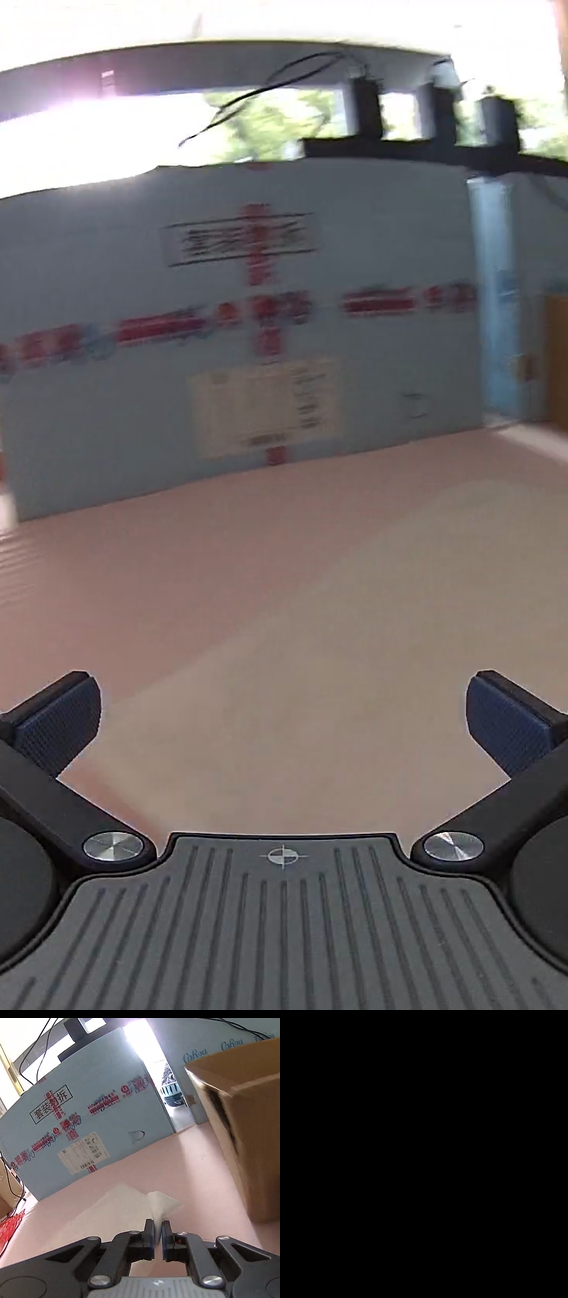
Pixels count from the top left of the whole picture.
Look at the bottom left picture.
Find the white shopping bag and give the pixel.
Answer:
(131, 1207)

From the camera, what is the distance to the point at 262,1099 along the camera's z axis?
0.080 metres

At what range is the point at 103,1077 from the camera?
1.299 feet

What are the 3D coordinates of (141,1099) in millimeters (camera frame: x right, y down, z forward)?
(2, -130, 415)

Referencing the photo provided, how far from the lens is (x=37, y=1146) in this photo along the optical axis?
475 millimetres

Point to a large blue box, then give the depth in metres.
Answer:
[85,1125], 0.447 metres

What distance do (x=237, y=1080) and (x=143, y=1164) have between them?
265mm

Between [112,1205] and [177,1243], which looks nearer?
[177,1243]

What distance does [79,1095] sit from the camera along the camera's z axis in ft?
1.365

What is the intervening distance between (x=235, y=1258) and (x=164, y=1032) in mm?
417

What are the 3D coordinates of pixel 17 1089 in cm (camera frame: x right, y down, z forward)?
(-154.3, -90.4, 194.7)

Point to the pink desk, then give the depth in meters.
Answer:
(182,1161), 0.329 meters

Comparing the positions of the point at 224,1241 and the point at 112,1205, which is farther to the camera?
the point at 112,1205

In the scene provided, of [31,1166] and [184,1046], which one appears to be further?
[31,1166]

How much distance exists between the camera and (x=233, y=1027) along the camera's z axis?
305 mm

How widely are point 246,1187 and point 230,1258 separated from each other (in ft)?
0.269

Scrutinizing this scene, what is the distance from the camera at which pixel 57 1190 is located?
533 mm

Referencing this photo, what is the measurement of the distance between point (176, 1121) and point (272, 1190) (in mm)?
419

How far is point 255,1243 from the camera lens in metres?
0.139

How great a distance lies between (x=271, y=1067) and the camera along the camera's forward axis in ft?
0.996
